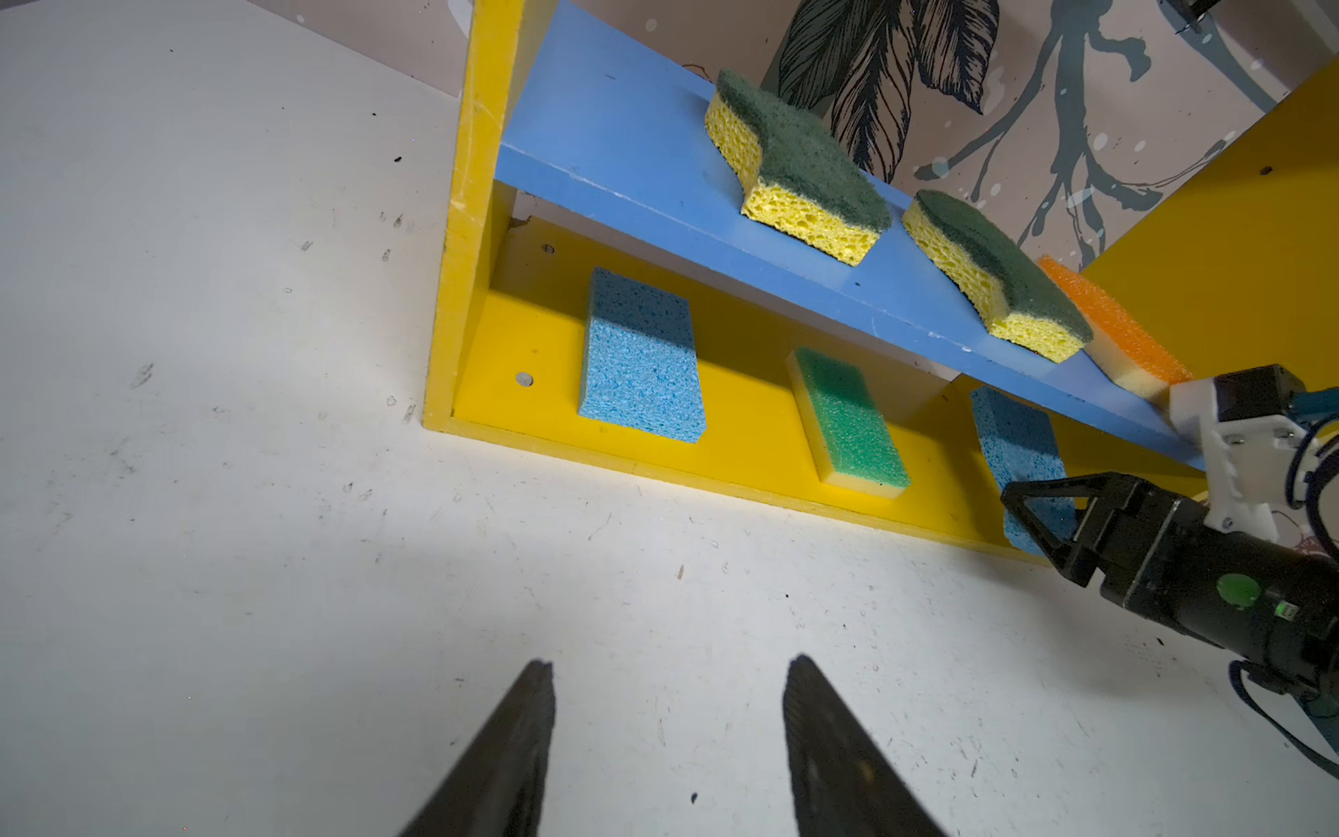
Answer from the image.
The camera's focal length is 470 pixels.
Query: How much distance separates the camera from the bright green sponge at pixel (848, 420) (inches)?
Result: 13.7 in
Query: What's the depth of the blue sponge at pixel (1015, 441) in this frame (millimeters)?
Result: 368 mm
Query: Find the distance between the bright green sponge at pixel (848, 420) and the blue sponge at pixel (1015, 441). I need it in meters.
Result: 0.141 m
